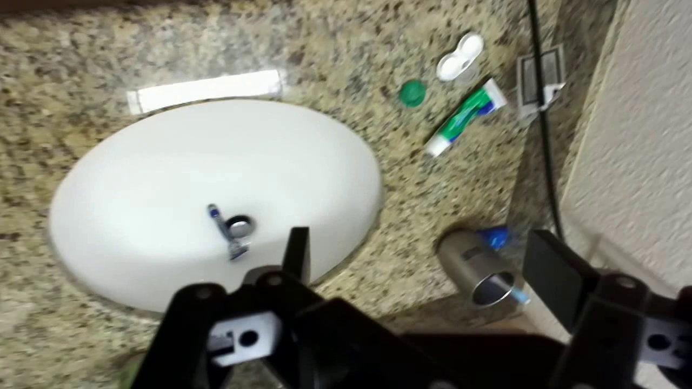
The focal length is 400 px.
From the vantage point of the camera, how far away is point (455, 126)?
0.512 m

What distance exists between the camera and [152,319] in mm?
560

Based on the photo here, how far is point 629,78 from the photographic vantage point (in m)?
0.448

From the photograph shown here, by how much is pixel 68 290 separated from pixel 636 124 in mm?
702

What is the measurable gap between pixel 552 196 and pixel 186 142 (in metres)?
0.485

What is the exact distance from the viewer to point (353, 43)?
42.7 centimetres

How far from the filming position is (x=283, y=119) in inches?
18.75

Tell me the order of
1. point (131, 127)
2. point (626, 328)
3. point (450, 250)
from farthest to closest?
point (450, 250), point (131, 127), point (626, 328)

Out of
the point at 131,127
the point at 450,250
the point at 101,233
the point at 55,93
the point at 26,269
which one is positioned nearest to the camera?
the point at 55,93

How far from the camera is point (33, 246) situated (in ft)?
1.450

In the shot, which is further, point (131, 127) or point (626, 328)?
point (131, 127)

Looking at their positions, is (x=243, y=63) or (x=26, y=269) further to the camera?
(x=26, y=269)

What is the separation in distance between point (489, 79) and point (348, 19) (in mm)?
207

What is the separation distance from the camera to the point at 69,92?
369mm

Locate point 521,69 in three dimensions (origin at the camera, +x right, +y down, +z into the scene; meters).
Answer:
(0.210, -0.151, 0.474)

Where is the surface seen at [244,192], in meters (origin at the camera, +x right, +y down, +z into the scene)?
(-0.141, -0.006, 0.552)

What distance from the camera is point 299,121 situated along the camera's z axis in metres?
0.482

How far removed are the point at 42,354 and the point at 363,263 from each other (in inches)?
18.02

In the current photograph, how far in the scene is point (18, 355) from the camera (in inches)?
20.41

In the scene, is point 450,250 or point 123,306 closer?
point 123,306

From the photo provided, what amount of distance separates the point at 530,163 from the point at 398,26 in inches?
12.16

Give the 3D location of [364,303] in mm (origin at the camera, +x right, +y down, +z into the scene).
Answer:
(33, 188, 692)

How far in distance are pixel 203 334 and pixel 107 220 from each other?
48.3cm
